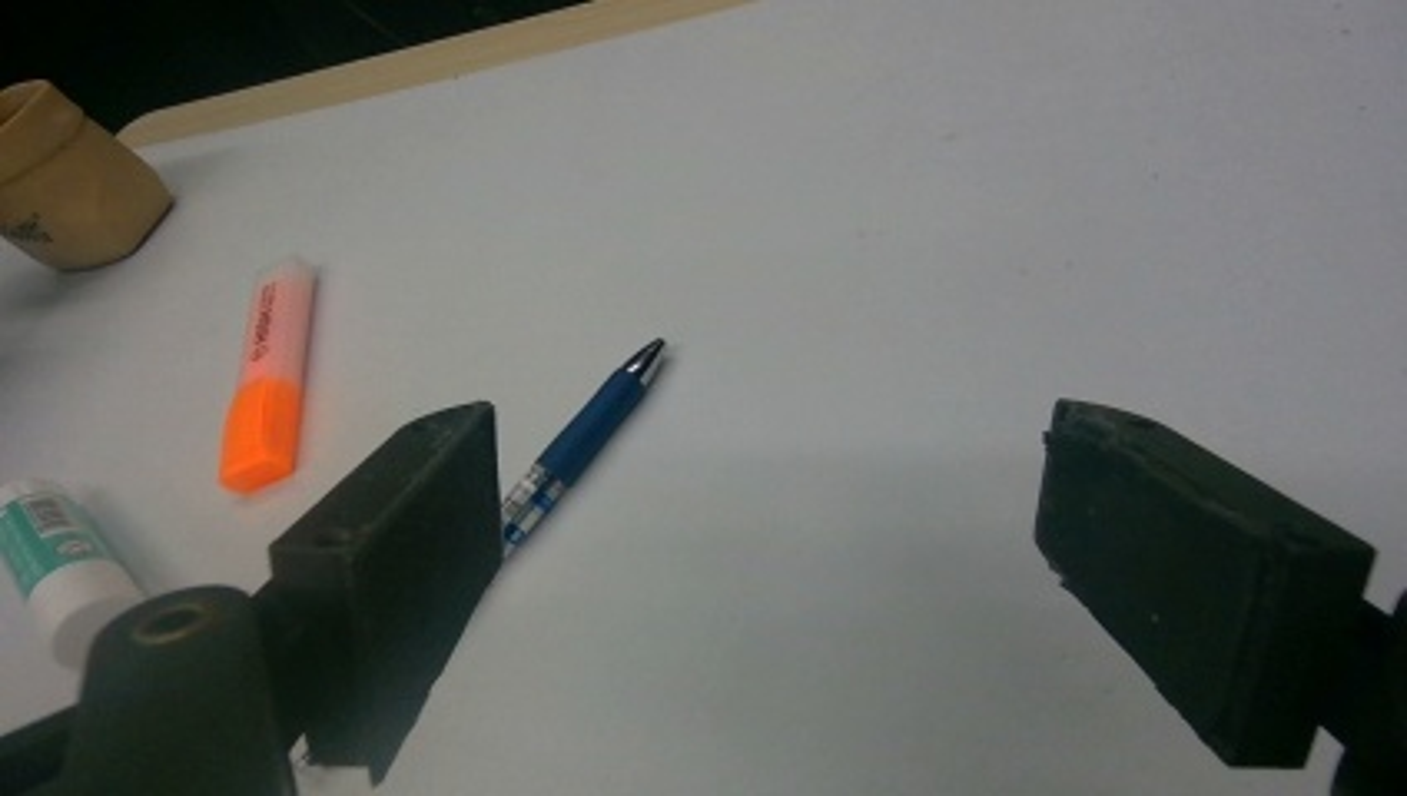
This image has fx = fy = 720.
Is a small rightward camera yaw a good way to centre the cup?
no
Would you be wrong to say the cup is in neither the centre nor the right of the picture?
no
